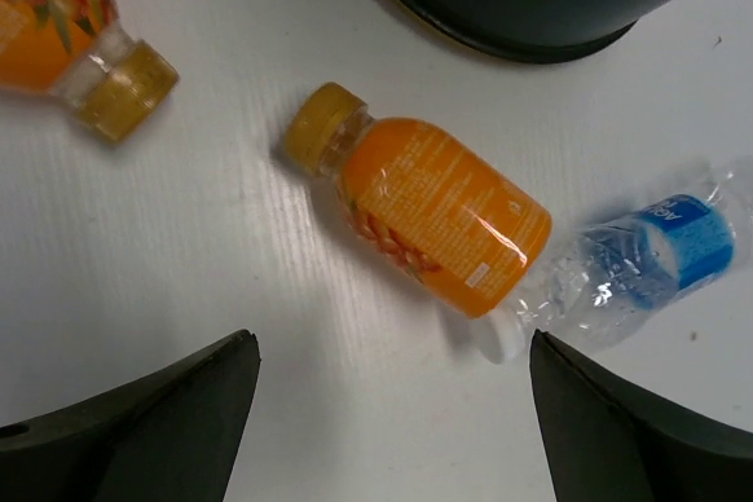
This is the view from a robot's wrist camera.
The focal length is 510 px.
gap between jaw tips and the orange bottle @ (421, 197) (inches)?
It's 3.0 inches.
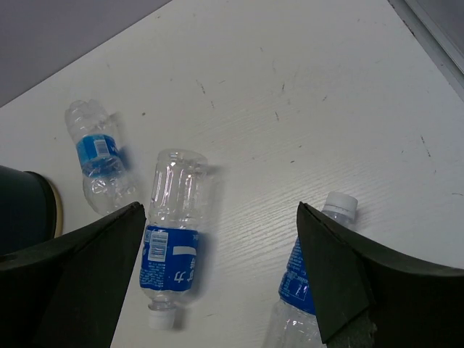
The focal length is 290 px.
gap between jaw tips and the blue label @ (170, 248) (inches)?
It's 7.6 inches.
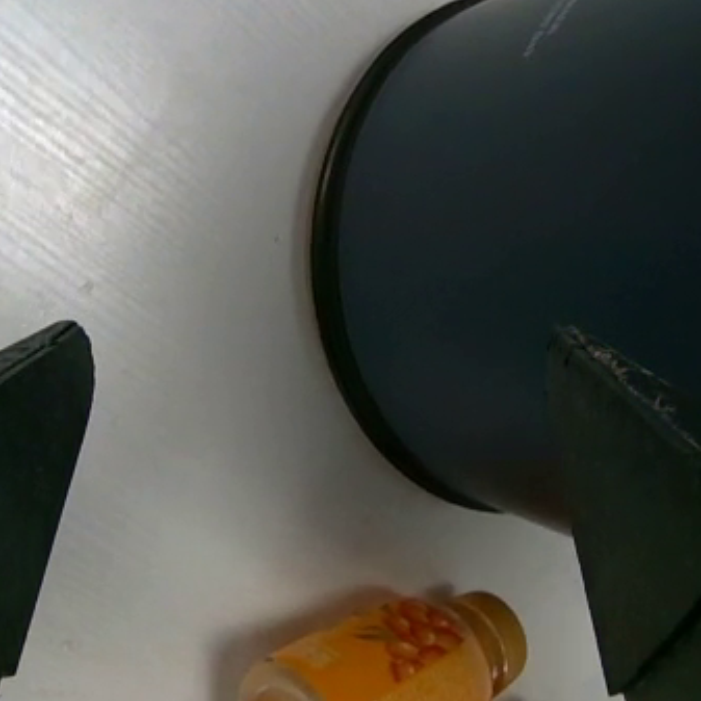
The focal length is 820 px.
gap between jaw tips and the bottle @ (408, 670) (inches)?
It's 7.5 inches.
